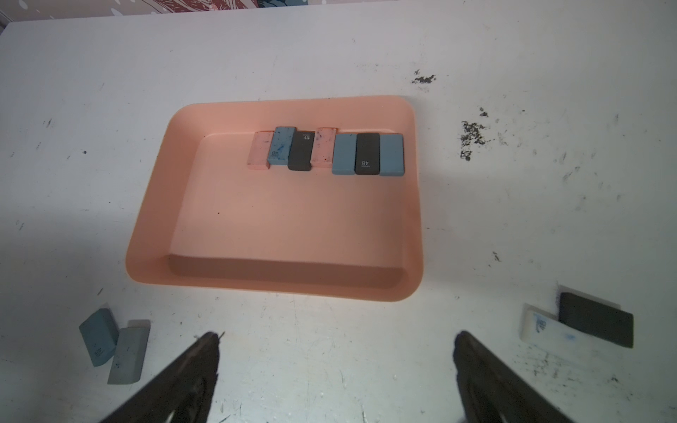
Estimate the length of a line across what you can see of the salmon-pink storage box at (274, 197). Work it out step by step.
Physical size ≈ 18.9 cm
Edge pixels: (274, 101), (274, 291)
Size in the image = 291 - 101 = 190 px
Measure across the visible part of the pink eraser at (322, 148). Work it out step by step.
Physical size ≈ 4.6 cm
Edge pixels: (320, 167), (326, 128)
Size in the image = √((326 - 320)² + (167 - 128)²) = 39 px
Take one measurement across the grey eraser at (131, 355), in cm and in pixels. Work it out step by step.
Physical size ≈ 2.8 cm
Edge pixels: (115, 352), (144, 358)
Size in the image = √((144 - 115)² + (358 - 352)²) = 30 px
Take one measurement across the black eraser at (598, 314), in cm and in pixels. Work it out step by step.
Physical size ≈ 2.5 cm
Edge pixels: (591, 334), (602, 304)
Size in the image = √((602 - 591)² + (334 - 304)²) = 32 px
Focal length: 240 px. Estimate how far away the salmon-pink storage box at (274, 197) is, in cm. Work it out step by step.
Depth = focal length × physical size / size in the image = 240 × 18.9 / 190 = 23.9 cm
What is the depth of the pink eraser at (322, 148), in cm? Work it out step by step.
Depth = focal length × physical size / size in the image = 240 × 4.6 / 39 = 28.3 cm
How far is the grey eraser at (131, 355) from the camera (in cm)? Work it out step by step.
Depth = focal length × physical size / size in the image = 240 × 2.8 / 30 = 22.4 cm
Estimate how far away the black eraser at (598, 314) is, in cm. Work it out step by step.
Depth = focal length × physical size / size in the image = 240 × 2.5 / 32 = 18.8 cm
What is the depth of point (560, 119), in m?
0.257
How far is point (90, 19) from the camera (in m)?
0.427
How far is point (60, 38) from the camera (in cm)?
41.8
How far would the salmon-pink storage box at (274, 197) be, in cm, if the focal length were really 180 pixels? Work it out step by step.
Depth = focal length × physical size / size in the image = 180 × 18.9 / 190 = 17.9 cm
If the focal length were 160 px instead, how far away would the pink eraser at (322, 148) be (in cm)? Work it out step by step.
Depth = focal length × physical size / size in the image = 160 × 4.6 / 39 = 18.9 cm
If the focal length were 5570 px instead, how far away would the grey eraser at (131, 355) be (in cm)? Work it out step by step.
Depth = focal length × physical size / size in the image = 5570 × 2.8 / 30 = 519.9 cm
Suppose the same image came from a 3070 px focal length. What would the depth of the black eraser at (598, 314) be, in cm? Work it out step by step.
Depth = focal length × physical size / size in the image = 3070 × 2.5 / 32 = 239.8 cm
